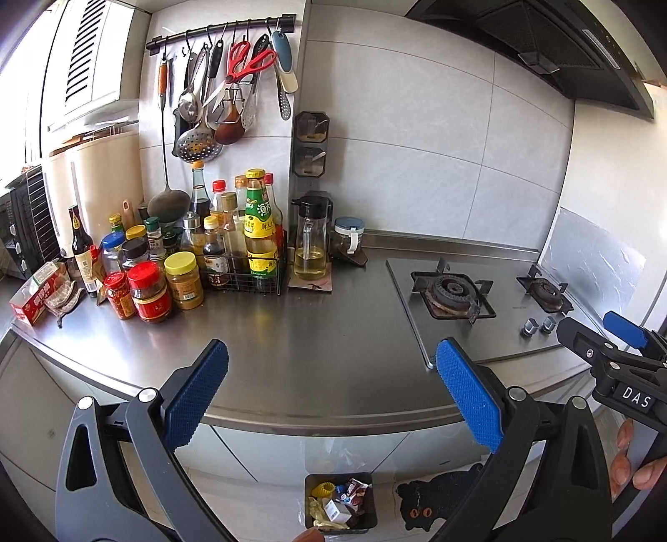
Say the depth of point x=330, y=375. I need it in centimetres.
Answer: 40cm.
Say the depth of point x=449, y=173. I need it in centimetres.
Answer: 72cm.
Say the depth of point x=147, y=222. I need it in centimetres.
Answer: 46cm.
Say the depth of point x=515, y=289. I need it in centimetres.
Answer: 66cm.
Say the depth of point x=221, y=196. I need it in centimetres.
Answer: 46cm.
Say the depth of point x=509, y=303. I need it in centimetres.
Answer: 60cm.
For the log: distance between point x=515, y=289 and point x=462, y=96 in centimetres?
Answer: 62cm.
